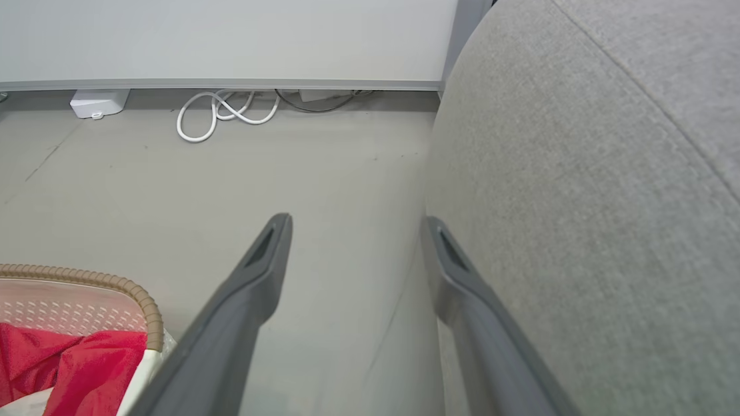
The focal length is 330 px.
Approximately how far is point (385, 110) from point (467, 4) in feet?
0.791

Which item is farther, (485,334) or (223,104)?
(223,104)

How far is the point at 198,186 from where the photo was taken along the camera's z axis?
53.0 cm

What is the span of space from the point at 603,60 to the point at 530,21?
0.075m

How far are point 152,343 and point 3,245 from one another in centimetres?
45.0

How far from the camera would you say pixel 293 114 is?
0.663m

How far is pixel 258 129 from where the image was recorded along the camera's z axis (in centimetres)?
63.1

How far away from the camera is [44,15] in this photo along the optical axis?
492mm

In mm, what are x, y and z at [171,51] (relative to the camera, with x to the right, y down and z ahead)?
(-350, -275, 552)

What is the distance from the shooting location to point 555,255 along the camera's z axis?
132 mm

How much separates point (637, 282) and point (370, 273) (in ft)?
1.186

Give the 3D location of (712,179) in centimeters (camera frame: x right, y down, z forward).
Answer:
(10.4, -0.9, 9.7)

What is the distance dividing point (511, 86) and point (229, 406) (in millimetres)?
205

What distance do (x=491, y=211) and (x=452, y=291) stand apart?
0.121 metres

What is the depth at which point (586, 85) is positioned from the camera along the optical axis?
14.7 cm

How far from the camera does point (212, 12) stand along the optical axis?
50.6cm

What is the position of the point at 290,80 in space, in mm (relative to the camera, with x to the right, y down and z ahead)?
(-150, -238, 603)

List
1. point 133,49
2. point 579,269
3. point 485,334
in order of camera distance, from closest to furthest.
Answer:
point 485,334 → point 579,269 → point 133,49

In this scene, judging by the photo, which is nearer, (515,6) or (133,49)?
(515,6)

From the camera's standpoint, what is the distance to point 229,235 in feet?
1.555

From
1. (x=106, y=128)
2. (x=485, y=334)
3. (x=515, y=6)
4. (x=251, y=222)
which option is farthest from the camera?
(x=106, y=128)

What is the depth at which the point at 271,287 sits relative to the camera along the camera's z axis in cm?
8.3
